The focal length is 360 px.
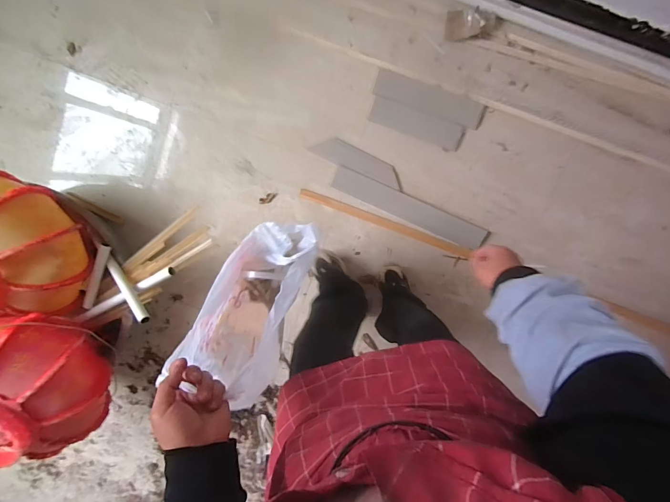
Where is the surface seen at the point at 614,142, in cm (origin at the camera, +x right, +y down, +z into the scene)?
(81.4, -31.6, 105.0)

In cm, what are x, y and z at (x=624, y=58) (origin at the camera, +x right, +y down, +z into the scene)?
(78.1, -52.0, 97.1)

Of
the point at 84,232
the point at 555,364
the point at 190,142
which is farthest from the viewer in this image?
the point at 190,142

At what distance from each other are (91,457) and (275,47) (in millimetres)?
1531

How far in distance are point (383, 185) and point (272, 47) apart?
0.53m

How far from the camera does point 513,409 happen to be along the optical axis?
446 millimetres

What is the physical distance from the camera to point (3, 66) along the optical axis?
1.14m

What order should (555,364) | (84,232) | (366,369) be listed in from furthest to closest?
(84,232) > (366,369) > (555,364)

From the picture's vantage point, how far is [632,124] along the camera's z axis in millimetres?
1026

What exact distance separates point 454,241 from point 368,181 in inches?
12.61

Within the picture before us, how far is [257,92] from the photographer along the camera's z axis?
1.09 metres

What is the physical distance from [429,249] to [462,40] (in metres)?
0.60

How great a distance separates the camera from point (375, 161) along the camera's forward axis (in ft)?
3.60

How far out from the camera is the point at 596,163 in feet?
3.48

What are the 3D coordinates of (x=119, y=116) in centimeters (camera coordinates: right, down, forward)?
(-68.4, -42.7, 114.4)

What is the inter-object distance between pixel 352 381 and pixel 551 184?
91.9 cm

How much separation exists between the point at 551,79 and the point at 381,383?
1.01m

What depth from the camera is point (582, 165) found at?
106.4cm

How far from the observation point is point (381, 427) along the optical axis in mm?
391

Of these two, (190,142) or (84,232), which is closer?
(84,232)

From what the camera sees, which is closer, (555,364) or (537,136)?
(555,364)

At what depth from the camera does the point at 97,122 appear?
3.829 feet
